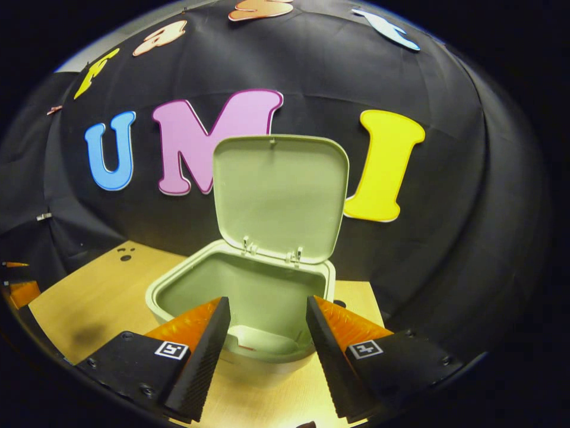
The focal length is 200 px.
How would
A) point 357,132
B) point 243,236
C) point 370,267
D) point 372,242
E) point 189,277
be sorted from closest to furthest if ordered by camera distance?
1. point 189,277
2. point 243,236
3. point 357,132
4. point 372,242
5. point 370,267

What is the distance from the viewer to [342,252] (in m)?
0.514

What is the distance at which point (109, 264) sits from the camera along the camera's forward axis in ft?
1.668

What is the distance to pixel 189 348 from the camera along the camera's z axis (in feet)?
0.197

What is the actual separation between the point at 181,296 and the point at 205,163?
1.130ft

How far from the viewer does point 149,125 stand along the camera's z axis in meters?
0.374

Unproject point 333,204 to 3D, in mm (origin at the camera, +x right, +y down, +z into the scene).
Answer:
(62, -13, 236)

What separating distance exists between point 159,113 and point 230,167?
35.7cm

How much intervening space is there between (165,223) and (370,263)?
0.683m

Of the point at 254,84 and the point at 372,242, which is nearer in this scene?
the point at 254,84

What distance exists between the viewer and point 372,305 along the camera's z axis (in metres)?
0.484

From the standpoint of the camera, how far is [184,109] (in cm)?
35.0

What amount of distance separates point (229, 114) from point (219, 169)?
7.87 inches

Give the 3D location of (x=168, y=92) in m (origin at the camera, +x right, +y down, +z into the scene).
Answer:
(-0.293, -0.372, 0.327)

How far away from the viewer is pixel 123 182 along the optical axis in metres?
0.448

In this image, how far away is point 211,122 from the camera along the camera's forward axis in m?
0.367

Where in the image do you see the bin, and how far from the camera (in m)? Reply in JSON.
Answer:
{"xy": [243, 297], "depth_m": 0.361}

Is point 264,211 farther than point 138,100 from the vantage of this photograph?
No
